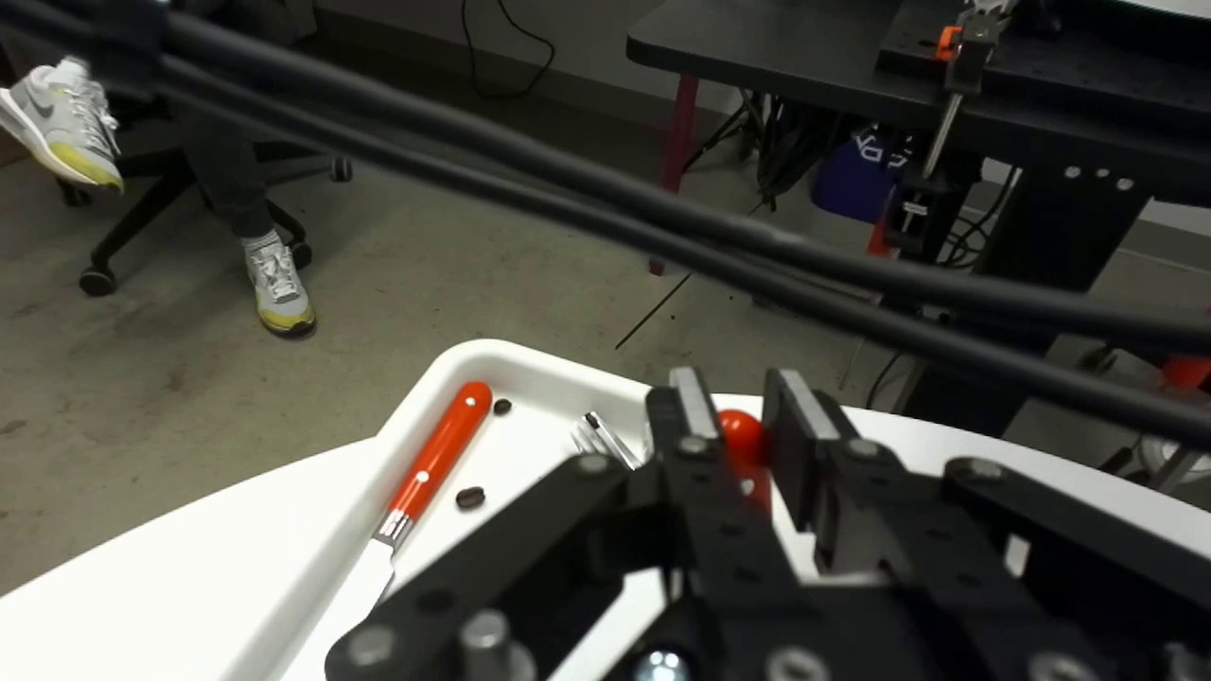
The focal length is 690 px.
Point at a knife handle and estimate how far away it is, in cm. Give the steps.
Location: (465, 414)
Opposite edges: (382, 540), (484, 384)
Apparent span = sqrt((484 - 382)^2 + (540 - 384)^2) = 186 px
Physical span ≈ 9.5 cm
Distance = focal length * physical span / apparent span = 690 * 9.5 / 186 = 35.2 cm
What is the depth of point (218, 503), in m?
0.323
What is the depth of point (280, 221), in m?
1.616
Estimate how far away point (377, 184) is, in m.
1.995
